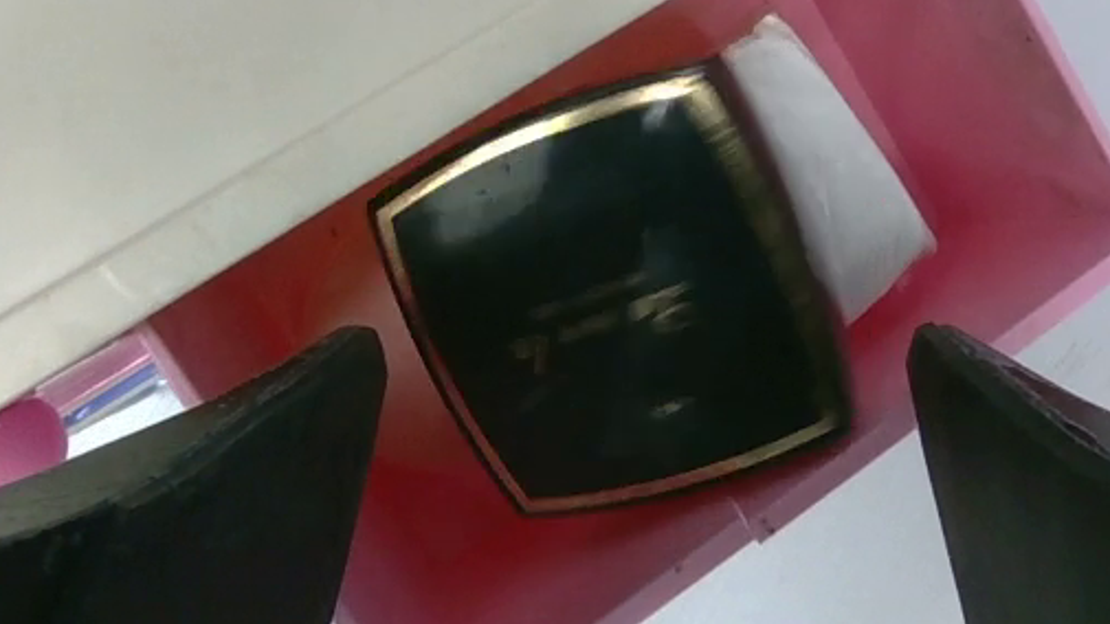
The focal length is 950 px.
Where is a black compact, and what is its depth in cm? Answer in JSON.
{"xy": [620, 319], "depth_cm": 14.5}
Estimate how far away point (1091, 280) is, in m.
0.161
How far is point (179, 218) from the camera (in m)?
0.129
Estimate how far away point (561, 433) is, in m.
0.151
